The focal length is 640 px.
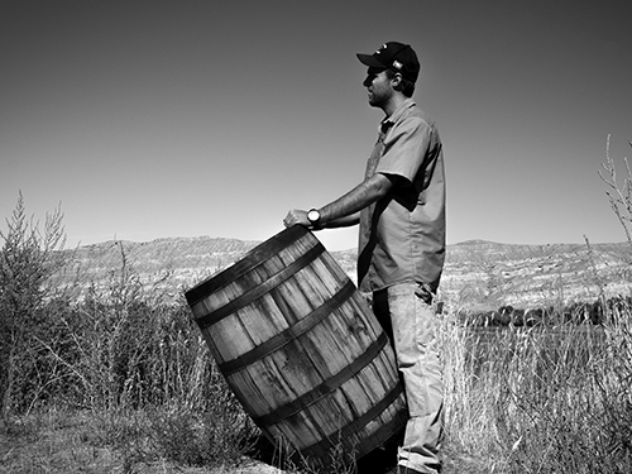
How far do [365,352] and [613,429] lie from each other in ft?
5.51

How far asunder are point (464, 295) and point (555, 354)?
2214 millimetres

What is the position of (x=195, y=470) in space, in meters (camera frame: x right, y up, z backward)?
(-0.78, -1.51, -4.13)

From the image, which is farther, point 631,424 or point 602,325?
point 602,325

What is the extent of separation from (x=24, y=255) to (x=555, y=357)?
5568 millimetres

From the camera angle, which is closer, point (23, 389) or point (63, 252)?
point (23, 389)

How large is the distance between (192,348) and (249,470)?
7.07 ft

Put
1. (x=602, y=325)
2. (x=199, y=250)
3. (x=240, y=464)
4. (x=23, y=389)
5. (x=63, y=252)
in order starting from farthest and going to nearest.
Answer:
(x=199, y=250) → (x=63, y=252) → (x=23, y=389) → (x=602, y=325) → (x=240, y=464)

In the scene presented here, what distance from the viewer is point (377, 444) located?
379cm

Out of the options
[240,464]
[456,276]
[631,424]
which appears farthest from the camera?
[456,276]

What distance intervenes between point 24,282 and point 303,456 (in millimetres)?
4382

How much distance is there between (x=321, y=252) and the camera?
3846 mm

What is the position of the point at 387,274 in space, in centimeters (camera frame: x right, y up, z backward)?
(44, -23, -391)

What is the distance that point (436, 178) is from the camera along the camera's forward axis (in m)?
4.02

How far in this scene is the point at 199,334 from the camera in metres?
6.21

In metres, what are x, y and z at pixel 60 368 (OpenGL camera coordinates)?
(-2.66, -1.37, -6.78)

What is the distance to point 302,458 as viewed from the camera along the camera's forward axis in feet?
12.6

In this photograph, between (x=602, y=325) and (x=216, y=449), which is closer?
(x=216, y=449)

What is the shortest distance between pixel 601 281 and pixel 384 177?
142 cm

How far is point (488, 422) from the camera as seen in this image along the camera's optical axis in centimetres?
500

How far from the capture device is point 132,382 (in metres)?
5.85

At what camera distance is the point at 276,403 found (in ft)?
12.1

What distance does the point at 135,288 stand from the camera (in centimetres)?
695
